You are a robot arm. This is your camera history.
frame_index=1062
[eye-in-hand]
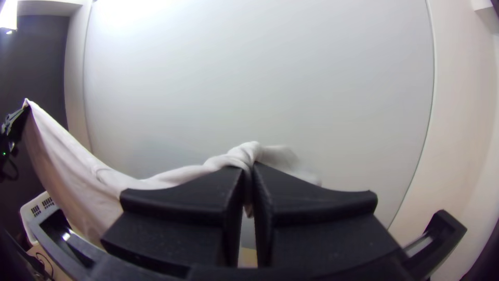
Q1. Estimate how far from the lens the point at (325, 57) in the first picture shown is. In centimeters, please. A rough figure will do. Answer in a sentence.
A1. The point at (325, 57) in the first picture shown sits 48 centimeters from the camera.

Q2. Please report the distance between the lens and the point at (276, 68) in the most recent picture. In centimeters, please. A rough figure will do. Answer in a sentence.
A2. The scene depth at the point at (276, 68) in the most recent picture is 52 centimeters.

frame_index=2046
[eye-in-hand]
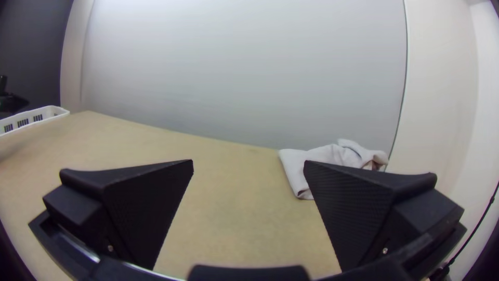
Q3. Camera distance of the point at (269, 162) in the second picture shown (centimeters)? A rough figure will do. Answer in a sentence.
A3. Relative to the camera, the point at (269, 162) in the second picture shown sits at a depth of 46 centimeters.

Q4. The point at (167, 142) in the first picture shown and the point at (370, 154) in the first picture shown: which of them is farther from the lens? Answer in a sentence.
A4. Depth comparison of the point at (167, 142) in the first picture shown and the point at (370, 154) in the first picture shown: the farther is the point at (167, 142) in the first picture shown.

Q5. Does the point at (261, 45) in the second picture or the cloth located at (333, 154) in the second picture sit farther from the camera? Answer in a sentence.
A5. Between the point at (261, 45) in the second picture and the cloth located at (333, 154) in the second picture, the object deeper in the scene is the point at (261, 45) in the second picture.

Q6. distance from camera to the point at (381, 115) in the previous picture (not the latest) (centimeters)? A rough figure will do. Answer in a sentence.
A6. The range from the camera to the point at (381, 115) in the previous picture (not the latest) is 48 centimeters.

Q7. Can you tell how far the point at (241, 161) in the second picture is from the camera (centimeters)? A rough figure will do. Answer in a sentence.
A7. The range from the camera to the point at (241, 161) in the second picture is 45 centimeters.

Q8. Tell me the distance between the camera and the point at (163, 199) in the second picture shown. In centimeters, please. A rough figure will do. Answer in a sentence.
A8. The distance between the lens and the point at (163, 199) in the second picture shown is 7 centimeters.

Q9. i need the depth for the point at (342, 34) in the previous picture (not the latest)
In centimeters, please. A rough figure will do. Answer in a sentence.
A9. Seen from the camera, the point at (342, 34) in the previous picture (not the latest) lies at a depth of 45 centimeters.

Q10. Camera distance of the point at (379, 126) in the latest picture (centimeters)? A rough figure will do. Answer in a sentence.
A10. The z-distance from the camera to the point at (379, 126) in the latest picture is 61 centimeters.

